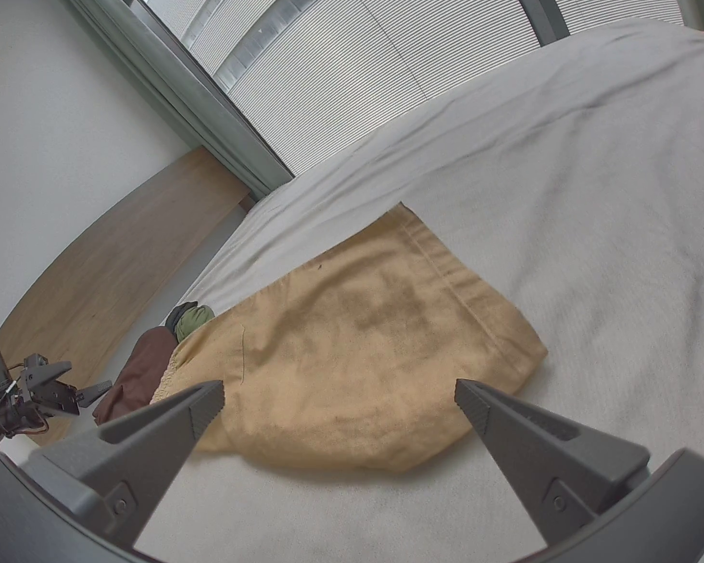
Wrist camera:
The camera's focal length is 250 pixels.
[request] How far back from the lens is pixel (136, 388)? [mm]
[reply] About 383 millimetres.
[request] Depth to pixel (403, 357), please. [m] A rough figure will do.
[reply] Depth: 0.18 metres.
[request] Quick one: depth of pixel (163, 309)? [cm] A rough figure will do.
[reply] 85 centimetres from the camera.
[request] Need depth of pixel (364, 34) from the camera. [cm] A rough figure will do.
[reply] Around 71 centimetres.
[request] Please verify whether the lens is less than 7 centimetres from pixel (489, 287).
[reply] No
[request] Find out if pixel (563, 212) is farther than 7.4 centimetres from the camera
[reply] Yes
